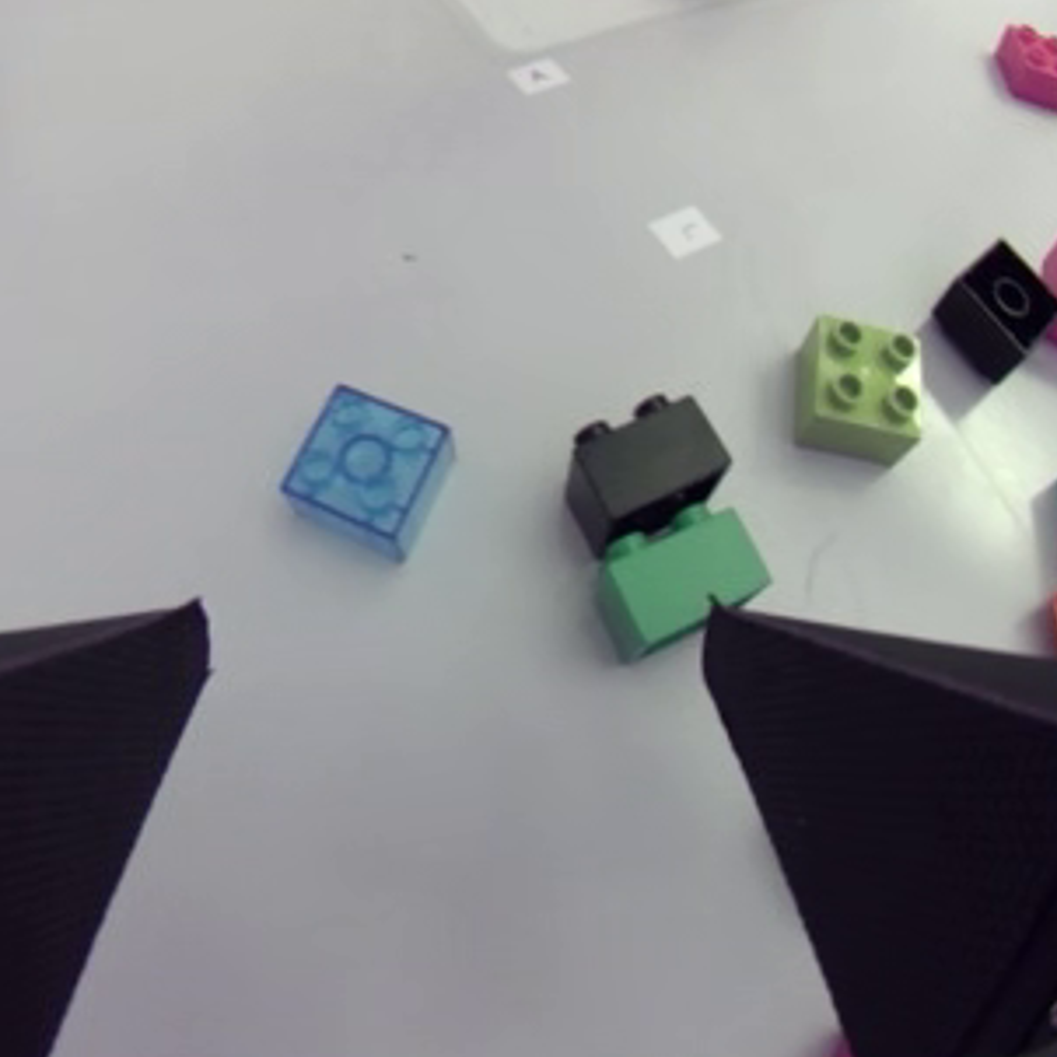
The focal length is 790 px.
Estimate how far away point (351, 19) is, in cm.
29.0
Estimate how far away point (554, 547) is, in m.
0.194
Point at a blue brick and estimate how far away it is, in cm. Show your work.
Location: (372, 470)
Edges: (307, 438), (432, 500)
Size in the image = √((432 − 307)² + (500 − 438)²) = 140 px
Physical size ≈ 3.4 cm
Distance from the camera = focal length × physical size ÷ size in the image = 790 × 3.4 ÷ 140 = 19.2 cm
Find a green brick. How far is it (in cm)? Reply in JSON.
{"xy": [680, 579], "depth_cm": 15.8}
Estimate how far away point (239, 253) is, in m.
0.241
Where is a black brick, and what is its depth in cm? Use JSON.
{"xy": [645, 470], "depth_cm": 16.8}
